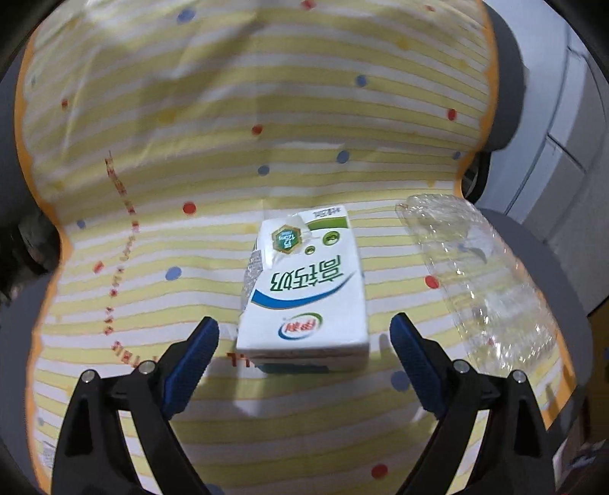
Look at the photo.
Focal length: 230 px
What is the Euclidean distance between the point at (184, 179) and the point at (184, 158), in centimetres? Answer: 2.5 cm
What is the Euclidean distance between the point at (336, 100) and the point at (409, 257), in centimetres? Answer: 15.9 cm
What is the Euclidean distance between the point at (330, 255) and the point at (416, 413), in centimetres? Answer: 11.7 cm
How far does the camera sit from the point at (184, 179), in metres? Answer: 0.204 m
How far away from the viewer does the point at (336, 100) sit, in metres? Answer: 0.172 m
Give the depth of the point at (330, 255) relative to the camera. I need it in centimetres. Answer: 14.2 cm
